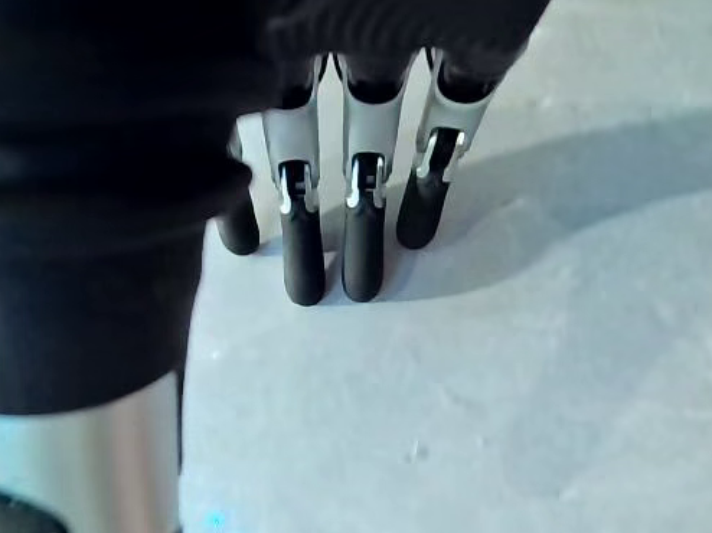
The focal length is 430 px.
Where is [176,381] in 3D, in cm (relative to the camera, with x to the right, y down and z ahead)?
(-2.9, 1.8, 6.7)

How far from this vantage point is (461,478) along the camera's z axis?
170 millimetres

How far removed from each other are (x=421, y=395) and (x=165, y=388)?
0.431ft

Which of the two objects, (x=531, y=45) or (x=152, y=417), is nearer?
(x=152, y=417)

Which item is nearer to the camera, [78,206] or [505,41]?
[78,206]

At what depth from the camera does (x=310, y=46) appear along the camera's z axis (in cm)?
6.7

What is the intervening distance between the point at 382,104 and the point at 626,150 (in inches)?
5.46

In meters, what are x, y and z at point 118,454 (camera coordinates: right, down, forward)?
(-0.034, 0.027, 0.059)

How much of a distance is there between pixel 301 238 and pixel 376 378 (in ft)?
0.214

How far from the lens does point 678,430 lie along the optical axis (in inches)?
6.93

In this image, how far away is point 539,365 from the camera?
0.597 ft

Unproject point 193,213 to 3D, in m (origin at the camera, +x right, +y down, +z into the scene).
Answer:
(-0.022, -0.007, 0.057)

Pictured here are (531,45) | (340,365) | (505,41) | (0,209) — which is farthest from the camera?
(531,45)

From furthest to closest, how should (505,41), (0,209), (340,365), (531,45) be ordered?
(531,45)
(340,365)
(505,41)
(0,209)

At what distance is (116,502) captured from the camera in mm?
60

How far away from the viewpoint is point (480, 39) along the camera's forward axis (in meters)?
0.080

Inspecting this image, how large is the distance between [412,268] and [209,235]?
9.2 centimetres

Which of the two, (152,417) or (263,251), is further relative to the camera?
(263,251)

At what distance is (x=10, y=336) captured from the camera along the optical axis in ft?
0.161

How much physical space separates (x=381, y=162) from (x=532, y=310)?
92mm

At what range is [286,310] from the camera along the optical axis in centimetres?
18.7

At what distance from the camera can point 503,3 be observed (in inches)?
2.89

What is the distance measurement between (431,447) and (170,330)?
0.139m
